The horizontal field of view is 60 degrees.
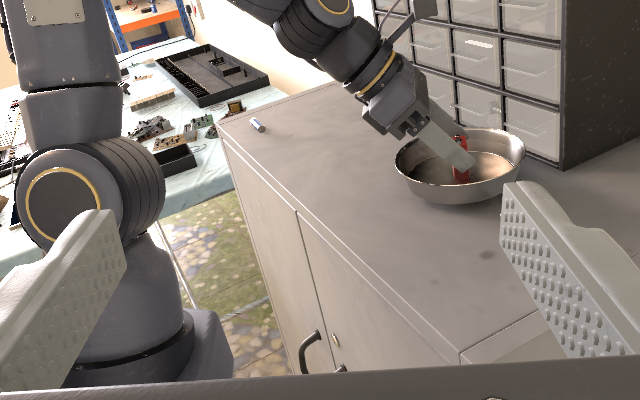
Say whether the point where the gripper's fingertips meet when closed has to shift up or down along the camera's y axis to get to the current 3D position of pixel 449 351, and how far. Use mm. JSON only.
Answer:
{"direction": "down", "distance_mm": 120}

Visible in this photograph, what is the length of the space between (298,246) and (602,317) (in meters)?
0.72

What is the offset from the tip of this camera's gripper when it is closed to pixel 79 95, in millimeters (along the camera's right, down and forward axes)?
(-207, -99, 326)

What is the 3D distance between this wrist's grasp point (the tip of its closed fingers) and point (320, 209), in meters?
0.53

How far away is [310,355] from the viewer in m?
1.06

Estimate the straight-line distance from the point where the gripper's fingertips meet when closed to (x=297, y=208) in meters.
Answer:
0.58

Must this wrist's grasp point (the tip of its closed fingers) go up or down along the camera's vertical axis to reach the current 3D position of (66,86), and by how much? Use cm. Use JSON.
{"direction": "up", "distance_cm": 10.7}

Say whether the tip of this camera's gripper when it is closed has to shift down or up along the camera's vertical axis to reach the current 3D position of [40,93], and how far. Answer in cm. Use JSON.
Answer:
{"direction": "up", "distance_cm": 10.0}

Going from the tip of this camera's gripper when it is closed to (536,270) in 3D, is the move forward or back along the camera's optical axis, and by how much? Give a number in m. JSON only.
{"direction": "back", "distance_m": 0.027}

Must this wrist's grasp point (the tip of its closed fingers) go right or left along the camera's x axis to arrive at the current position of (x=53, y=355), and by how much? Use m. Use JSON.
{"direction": "left", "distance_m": 0.055}

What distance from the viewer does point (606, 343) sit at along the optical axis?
0.10 metres

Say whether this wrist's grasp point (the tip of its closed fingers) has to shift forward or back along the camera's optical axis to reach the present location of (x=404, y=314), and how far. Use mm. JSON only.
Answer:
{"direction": "forward", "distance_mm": 368}

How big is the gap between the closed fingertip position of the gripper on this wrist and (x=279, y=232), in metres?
0.74

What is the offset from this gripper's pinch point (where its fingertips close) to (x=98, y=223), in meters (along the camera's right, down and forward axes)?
(-0.057, -0.001, -0.012)

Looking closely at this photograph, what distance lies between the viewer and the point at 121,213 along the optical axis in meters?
0.50

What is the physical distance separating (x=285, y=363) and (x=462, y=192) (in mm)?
1256

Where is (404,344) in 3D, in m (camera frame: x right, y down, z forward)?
(0.085, 0.145, 0.563)

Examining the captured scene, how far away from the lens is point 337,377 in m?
0.07

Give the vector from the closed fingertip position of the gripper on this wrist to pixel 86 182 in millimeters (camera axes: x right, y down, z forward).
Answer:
(-199, -23, 321)

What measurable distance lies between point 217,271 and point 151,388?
220.3cm
